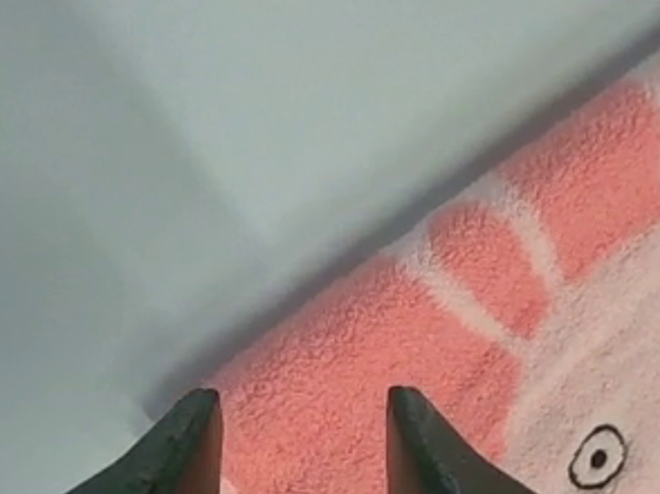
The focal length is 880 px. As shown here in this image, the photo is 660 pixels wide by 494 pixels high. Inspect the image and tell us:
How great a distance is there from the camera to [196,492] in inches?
4.58

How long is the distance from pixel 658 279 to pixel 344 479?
4.04 inches

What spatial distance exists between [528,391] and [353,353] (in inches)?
2.14

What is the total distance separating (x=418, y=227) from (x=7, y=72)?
0.102 meters

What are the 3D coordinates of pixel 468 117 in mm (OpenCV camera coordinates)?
(34, -32, 223)

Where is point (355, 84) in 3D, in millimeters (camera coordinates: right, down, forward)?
(6, -38, 211)

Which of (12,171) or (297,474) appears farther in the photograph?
(297,474)

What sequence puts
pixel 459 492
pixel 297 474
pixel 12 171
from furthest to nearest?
pixel 297 474, pixel 12 171, pixel 459 492

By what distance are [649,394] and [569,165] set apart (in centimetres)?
7.7

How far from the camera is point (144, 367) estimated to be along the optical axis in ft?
0.681

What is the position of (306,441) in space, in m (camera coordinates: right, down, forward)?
(-0.006, 0.048, 0.218)

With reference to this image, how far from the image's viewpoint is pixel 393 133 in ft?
0.711

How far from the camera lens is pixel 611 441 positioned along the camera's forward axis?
0.253m

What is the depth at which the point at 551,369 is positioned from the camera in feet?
0.785

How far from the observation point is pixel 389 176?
0.219 m

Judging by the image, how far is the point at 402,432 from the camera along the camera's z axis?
12.9 cm

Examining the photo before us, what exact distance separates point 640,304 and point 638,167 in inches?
1.56

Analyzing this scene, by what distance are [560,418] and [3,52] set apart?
0.170m

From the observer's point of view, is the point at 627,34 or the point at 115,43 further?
the point at 627,34

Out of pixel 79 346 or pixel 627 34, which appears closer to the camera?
pixel 79 346

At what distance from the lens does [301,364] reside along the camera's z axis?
21.4 centimetres

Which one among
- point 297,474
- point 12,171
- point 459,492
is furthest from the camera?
point 297,474

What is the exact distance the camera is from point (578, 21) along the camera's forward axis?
0.228 meters
